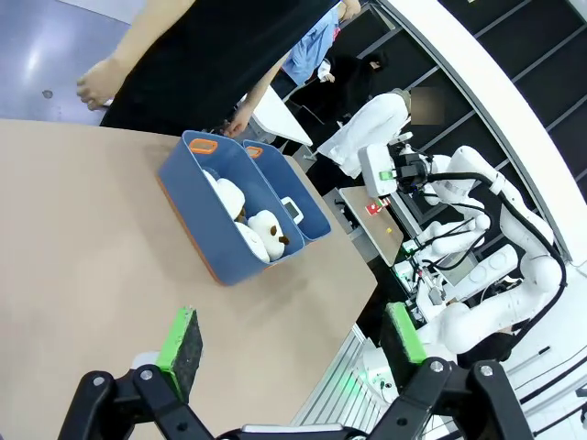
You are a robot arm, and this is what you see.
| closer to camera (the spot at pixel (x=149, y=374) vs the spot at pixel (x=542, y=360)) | spot at pixel (x=149, y=374) |
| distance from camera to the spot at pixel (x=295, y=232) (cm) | 67 |
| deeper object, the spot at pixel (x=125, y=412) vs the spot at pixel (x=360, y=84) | spot at pixel (x=360, y=84) |
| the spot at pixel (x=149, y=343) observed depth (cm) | 37 |
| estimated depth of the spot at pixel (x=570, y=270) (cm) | 314 |
